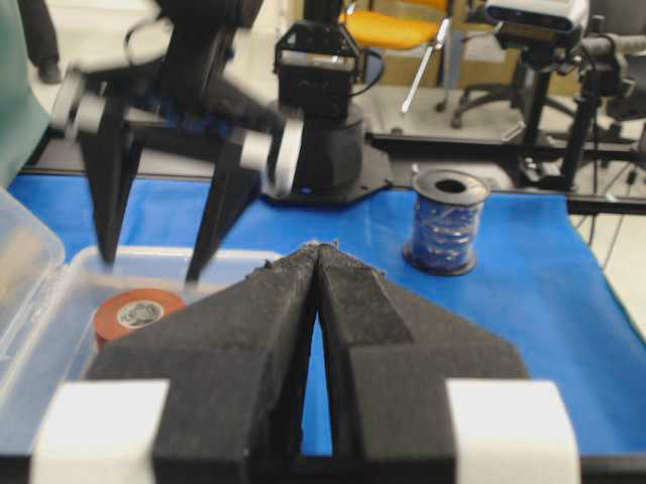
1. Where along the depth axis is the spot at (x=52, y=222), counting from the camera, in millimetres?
622mm or so.
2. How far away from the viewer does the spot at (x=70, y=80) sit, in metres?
The spot at (x=70, y=80) sits about 0.315m away.
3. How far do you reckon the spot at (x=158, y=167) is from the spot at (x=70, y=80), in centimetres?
Approximately 42.9cm.
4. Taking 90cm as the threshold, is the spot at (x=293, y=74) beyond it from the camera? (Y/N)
N
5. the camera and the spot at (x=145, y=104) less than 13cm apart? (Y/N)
N
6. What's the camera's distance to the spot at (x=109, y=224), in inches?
About 12.6in from the camera.
